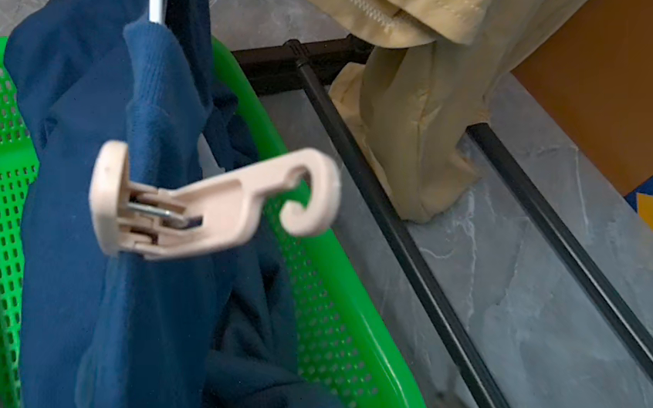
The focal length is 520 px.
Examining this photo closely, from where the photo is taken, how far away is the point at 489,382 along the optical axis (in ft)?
1.390

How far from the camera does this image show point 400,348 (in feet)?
1.475

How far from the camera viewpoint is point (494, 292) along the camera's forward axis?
1.668 feet

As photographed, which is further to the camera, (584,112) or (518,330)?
(584,112)

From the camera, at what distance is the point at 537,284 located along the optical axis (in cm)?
53.1

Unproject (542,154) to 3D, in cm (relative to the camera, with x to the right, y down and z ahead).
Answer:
(22.7, -5.6, 62.8)

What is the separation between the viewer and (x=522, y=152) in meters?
0.619

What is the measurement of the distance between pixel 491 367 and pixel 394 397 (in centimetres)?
17.0

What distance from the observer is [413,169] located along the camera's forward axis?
16.49 inches

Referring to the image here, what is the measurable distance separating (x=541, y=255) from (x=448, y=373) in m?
0.163

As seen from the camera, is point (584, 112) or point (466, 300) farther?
point (584, 112)

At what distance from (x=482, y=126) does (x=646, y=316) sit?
0.680 ft

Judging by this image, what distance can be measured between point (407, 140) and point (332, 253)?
0.341ft

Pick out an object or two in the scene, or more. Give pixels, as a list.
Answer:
- pale pink clothespin (214,203)

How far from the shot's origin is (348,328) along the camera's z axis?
0.343 meters

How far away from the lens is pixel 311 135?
0.531 m

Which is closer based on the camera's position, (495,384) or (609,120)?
(495,384)

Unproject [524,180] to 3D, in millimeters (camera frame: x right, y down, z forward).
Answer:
(183, -27, 555)
